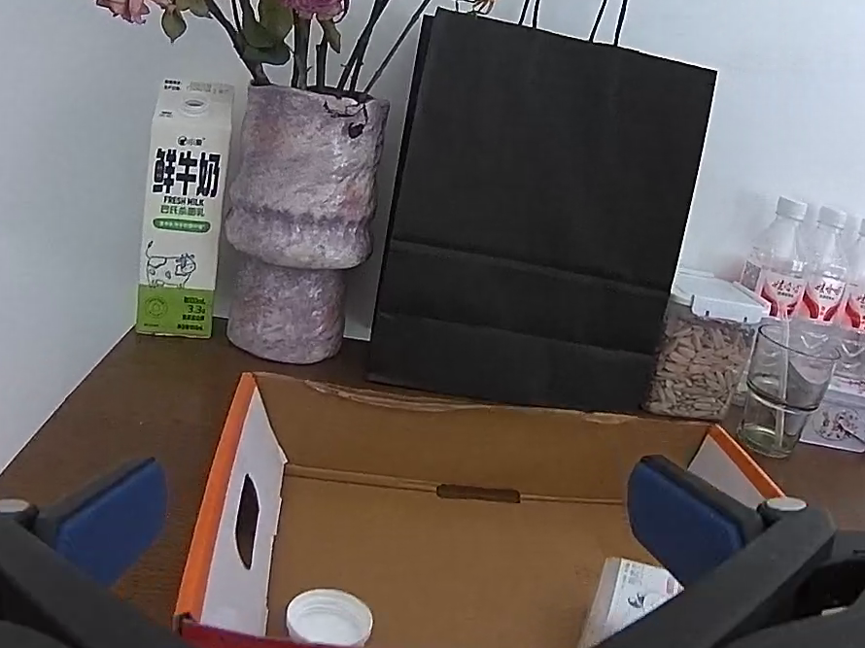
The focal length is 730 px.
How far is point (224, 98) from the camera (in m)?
0.639
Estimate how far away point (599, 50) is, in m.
0.594
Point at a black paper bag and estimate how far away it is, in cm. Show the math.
Position in the image: (552, 156)
Opposite edges: (394, 192), (681, 243)
Size in pixels = sqrt((681 - 394)^2 + (243 - 192)^2) = 291 px
Real size ≈ 25.8 cm
Distance = focal length * real size / size in pixels = 730 * 25.8 / 291 = 64.7 cm
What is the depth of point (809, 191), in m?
0.720
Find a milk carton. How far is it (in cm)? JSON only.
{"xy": [190, 130], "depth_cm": 61.8}
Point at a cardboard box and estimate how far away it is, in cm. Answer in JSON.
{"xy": [477, 525], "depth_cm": 45.8}
